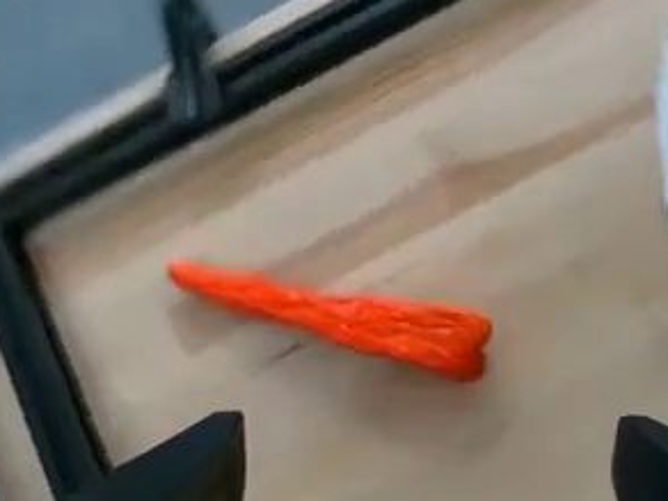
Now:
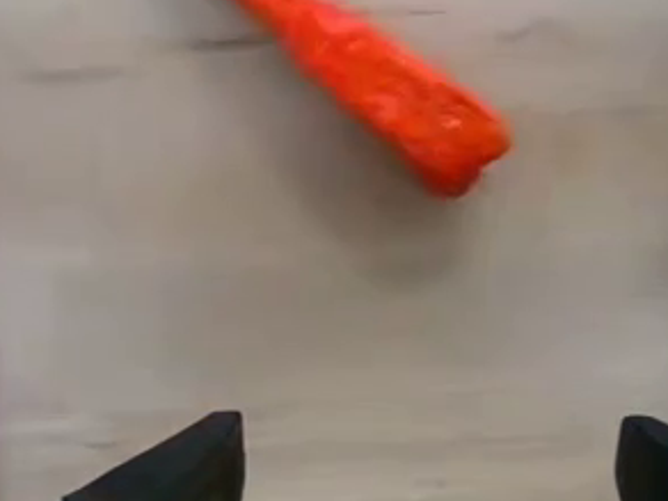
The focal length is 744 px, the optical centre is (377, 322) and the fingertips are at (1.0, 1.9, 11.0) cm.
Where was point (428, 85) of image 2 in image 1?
[420, 316]
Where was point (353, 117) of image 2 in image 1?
[386, 360]
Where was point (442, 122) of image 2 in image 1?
[439, 334]
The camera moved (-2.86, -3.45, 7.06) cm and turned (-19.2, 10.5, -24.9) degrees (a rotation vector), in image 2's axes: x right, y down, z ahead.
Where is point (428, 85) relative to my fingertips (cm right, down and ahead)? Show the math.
Same point in image 1: (420, 316)
Lens distortion: small
With the camera's turn undone = (420, 316) rotated by (19.2, -10.5, 24.9) degrees = (340, 53)
Disparity in x = 340 - 428 = -88 px
Pixels from centre = 340 - 377 = -37 px
Depth = (focal length * move right - pixels from centre * move ahead) / disparity = (744 * (-2.86) - (-37) * 7.06) / (-88) = (-2127.84 - (-261.22)) / (-88) = -1866.62 / (-88) = 21.2 cm
Right of the camera = (x - centre x) * depth / focal length = (428 - 377) * 21.2 / 744 = 1.5 cm
Down from the camera = (y - centre y) * depth / focal length = (85 - 322) * 21.2 / 744 = -6.8 cm
Offset = (right, down, depth) - fingertips = (1.5, -6.8, 21.2) - (1.0, 1.9, 11.0) = (0.5, -8.7, 10.2) cm
Would the fingertips close on that exact spot? no
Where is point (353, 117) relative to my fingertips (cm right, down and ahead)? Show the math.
Same point in image 1: (386, 360)
Lens distortion: small
With the camera's turn undone = (386, 360) rotated by (19.2, -10.5, 24.9) degrees = (287, 80)
Disparity in x = 287 - 353 = -66 px
Pixels from centre = 287 - 377 = -90 px
Depth = (focal length * move right - pixels from centre * move ahead) / disparity = (744 * (-2.86) - (-90) * 7.06) / (-66) = (-2127.84 - (-635.4)) / (-66) = -1492.44 / (-66) = 22.6 cm
Right of the camera = (x - centre x) * depth / focal length = (353 - 377) * 22.6 / 744 = -0.7 cm
Down from the camera = (y - centre y) * depth / focal length = (117 - 322) * 22.6 / 744 = -6.2 cm
Offset = (right, down, depth) - fingertips = (-0.7, -6.2, 22.6) - (1.0, 1.9, 11.0) = (-1.7, -8.1, 11.6) cm
Would the fingertips close on that exact spot? no
